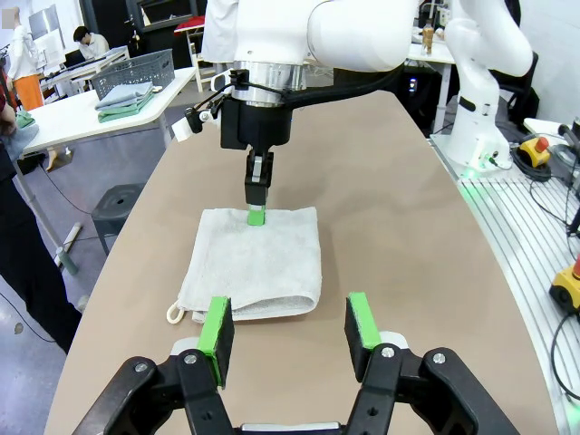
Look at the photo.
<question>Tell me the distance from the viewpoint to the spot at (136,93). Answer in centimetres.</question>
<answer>95.0 cm.</answer>
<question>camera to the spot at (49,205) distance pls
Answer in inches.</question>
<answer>87.2 in.</answer>
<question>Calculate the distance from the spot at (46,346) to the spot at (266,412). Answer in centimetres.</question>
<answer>161.0 cm.</answer>
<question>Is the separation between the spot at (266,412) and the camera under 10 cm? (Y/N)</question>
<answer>N.</answer>
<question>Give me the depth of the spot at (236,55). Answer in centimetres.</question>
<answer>35.1 cm.</answer>
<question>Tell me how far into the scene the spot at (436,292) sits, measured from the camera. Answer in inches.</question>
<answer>15.2 in.</answer>
